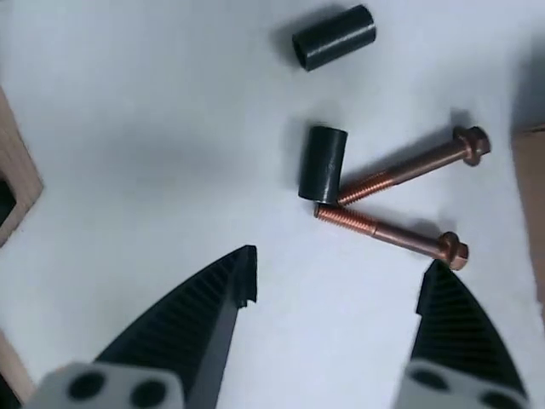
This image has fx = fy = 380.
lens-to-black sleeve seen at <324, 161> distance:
17 cm
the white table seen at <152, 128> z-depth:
17 cm
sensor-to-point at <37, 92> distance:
17 cm
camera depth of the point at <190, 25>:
17 cm
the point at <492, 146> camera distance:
19 cm
